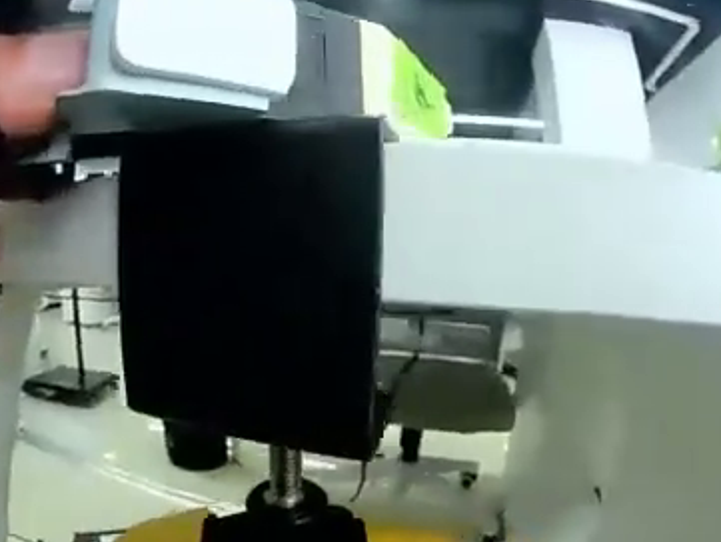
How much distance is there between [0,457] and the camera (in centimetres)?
41.4

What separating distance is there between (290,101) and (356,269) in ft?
0.108

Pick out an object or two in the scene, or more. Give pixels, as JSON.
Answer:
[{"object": "white bench", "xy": [594, 231]}]

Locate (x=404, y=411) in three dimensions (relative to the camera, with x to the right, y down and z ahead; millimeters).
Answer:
(106, 313, 916)

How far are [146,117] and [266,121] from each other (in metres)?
0.020

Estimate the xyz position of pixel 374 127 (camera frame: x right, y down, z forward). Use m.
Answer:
(0.003, -0.022, 0.061)

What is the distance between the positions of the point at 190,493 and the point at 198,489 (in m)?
0.035

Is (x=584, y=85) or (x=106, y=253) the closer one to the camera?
(x=106, y=253)

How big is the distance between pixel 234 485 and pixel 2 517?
34.86 inches

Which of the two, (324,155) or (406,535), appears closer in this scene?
(324,155)

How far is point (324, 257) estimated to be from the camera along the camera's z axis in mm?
62

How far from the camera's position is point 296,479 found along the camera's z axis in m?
0.089

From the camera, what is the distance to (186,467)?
1.284 m

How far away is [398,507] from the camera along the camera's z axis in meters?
1.071

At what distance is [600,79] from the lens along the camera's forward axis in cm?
262.5

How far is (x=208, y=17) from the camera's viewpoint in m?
0.052

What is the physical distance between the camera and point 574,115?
2.669 m
